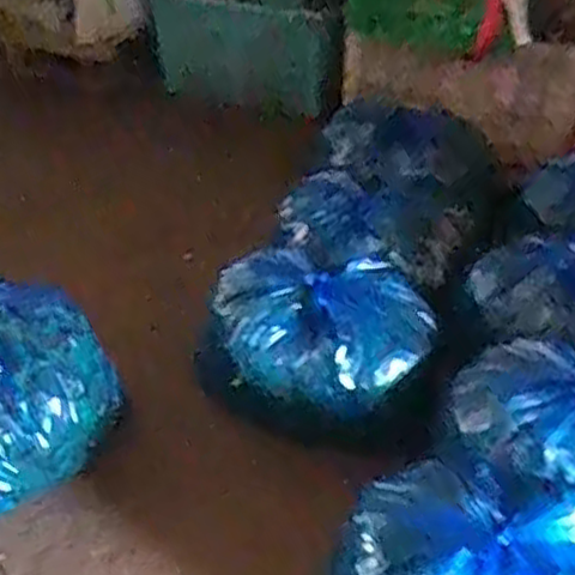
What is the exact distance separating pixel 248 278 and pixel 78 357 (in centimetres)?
34.0

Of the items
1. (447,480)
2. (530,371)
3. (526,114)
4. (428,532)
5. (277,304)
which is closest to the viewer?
(428,532)

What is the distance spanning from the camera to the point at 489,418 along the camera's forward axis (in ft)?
4.742

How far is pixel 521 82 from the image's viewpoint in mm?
2300

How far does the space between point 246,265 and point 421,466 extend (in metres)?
0.495

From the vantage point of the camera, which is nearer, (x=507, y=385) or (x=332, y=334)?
(x=507, y=385)

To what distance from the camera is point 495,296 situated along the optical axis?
1712 millimetres

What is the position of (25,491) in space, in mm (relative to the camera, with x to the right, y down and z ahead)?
(-449, 350, 1466)

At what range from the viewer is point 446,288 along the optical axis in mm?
1846

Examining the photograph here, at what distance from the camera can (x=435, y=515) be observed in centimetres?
120.5

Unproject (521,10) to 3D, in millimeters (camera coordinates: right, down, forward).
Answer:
(545, -646, 2102)

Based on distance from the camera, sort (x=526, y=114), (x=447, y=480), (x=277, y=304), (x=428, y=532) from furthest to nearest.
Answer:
1. (x=526, y=114)
2. (x=277, y=304)
3. (x=447, y=480)
4. (x=428, y=532)

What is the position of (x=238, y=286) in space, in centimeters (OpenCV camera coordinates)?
(-9.0, -0.1, 162.0)

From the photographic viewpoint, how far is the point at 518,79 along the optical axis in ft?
7.522

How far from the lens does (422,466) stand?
4.407 feet

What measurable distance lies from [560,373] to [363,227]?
59.0 centimetres

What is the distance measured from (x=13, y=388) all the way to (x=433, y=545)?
0.746m

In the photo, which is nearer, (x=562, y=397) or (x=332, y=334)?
(x=562, y=397)

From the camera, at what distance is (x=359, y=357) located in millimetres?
1542

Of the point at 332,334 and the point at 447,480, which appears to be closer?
the point at 447,480

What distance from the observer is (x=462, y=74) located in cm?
223.3

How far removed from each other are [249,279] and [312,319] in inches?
5.40

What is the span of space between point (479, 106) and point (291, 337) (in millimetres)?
1010
